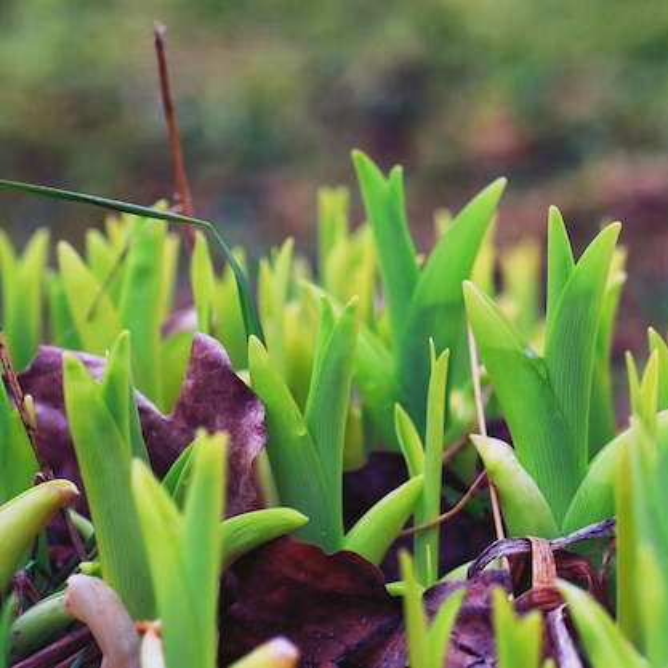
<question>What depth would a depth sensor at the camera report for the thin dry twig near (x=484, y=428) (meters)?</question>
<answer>Somewhere near 0.369 m.</answer>
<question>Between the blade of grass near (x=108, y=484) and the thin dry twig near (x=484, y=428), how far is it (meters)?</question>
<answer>Approximately 0.096 m.</answer>
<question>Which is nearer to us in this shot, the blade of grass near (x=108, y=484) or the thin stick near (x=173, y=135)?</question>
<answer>That would be the blade of grass.</answer>
